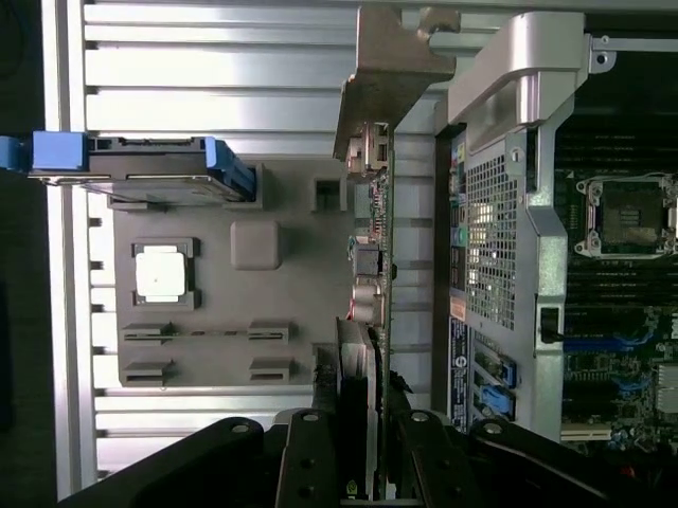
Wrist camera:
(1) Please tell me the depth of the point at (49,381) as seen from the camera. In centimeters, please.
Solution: Looks like 125.7 cm.
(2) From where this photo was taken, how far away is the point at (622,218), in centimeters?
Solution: Approximately 37.7 cm.
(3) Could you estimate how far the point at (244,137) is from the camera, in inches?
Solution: Roughly 15.1 in.
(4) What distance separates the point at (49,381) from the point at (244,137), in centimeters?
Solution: roughly 127.7 cm
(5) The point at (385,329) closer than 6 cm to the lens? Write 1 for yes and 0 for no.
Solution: 0
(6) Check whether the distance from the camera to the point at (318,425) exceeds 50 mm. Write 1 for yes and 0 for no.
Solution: 1
